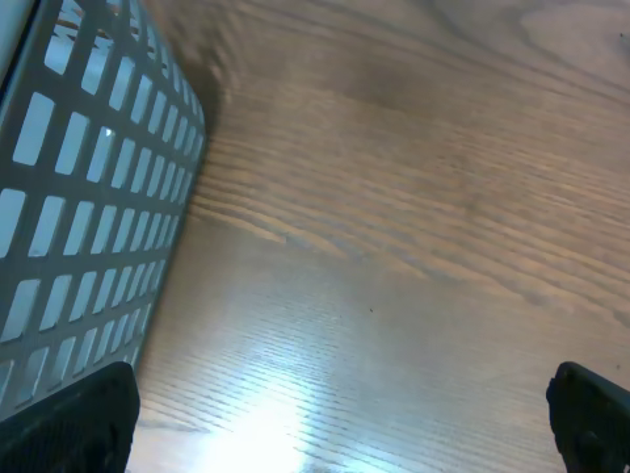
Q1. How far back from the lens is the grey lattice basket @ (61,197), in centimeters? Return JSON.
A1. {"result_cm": 19.2}

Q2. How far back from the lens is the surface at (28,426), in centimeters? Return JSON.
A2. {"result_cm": 7.1}

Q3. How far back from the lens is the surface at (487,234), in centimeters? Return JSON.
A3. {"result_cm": 37.9}

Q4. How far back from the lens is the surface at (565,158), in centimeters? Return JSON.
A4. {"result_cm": 37.6}

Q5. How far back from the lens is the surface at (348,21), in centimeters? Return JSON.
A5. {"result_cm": 39.8}

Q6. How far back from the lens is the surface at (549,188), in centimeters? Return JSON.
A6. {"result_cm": 37.6}

